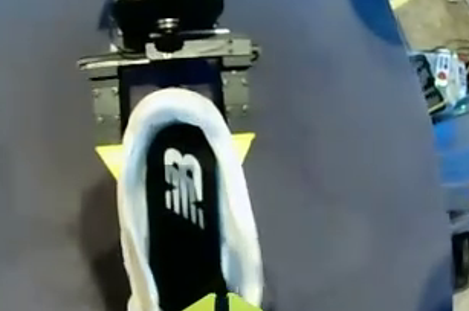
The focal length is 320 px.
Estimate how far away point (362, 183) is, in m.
0.315
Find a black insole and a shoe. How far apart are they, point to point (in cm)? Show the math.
Black insole: pixel (181, 179), depth ≈ 24.5 cm
Shoe: pixel (190, 244), depth ≈ 24.4 cm
Difference in the image plane ≈ 5.1 cm
Depth difference = 24.5 − 24.4 = 0.1 cm
Distance = √(difference in the image plane² + depth difference²) = √(5.1² + 0.1²) = 5.1 cm
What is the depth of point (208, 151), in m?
0.243
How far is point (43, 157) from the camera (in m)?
0.268
